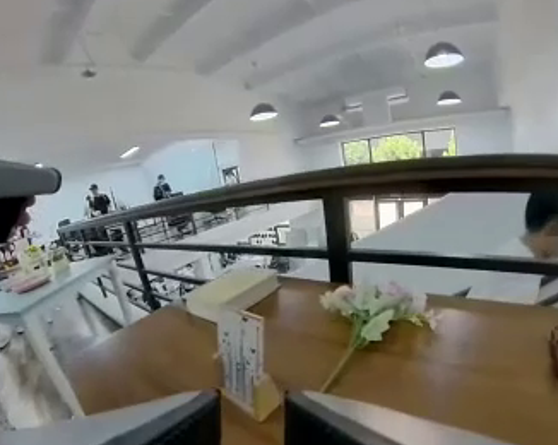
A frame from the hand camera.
- Please determine whether point x=451, y=172 is closer to the camera than the stand at x=245, y=356. True or false?
- false
- how far is the flower at x=373, y=315 from the stand at x=245, y=356 in real life
(in millimeters) Tell me briefly.
- Around 239 mm, point to point.
- Distance between point x=312, y=379 and point x=136, y=334 please
(in millimeters) Tell me briefly.
- Approximately 445 mm.
- Could you check if the flower at x=373, y=315 is closer to the camera than 190 mm? True or false?
- false
- For point x=312, y=379 and point x=327, y=183, whose distance to the camera is larger? Answer in a sentence.
- Point x=327, y=183, it's more distant.
- Depth comparison between point x=86, y=269 and point x=298, y=36: which is farther? Answer in a sentence.
- Point x=298, y=36 is more distant.
- Report the point-to-point distance between point x=240, y=69 and point x=451, y=172. (in millimeters) Tell me briefly.
- approx 5725 mm
- Give me the depth of point x=240, y=69. (in millimeters) Tell me briefly.
- 5152 mm or so.
